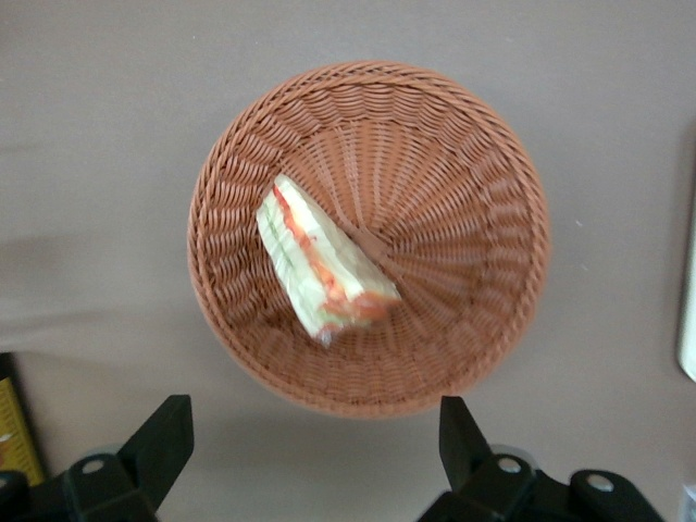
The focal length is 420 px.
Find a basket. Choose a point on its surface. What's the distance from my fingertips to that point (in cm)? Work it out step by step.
Where the fingertips would meet: at (319, 401), depth ≈ 16.3 cm
Basket: at (411, 163), depth ≈ 36.4 cm
Ahead = object depth - fingertip depth = 36.4 - 16.3 = 20.1 cm
Right of the fingertips ≈ 6.4 cm
Down from the fingertips ≈ -14.1 cm
Total distance = sqrt(ahead^2 + right^2 + down^2) = sqrt(20.1^2 + 6.4^2 + (-14.1)^2) = 25.4 cm
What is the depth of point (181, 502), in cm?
46.7
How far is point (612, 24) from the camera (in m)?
0.347
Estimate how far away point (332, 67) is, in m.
0.312
